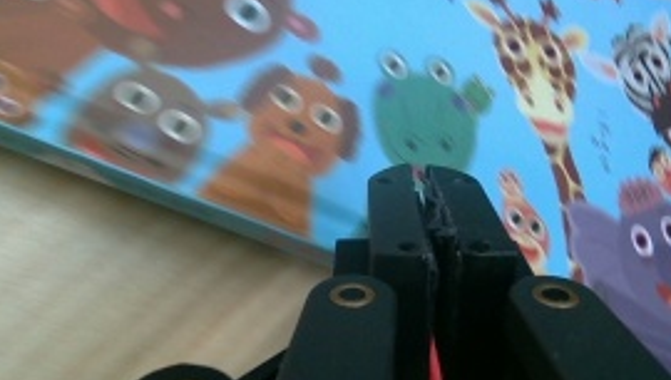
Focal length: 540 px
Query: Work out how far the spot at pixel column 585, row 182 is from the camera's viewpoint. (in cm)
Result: Around 16.4 cm.
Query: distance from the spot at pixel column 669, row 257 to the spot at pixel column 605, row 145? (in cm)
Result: Roughly 4.2 cm in a straight line.
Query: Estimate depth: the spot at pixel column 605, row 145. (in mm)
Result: It's roughly 172 mm from the lens.
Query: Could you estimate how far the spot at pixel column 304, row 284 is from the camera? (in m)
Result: Roughly 0.130 m.
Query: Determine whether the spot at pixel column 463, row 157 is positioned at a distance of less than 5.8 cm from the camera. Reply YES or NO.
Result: NO.
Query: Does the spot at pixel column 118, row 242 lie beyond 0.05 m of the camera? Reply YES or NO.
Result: YES.
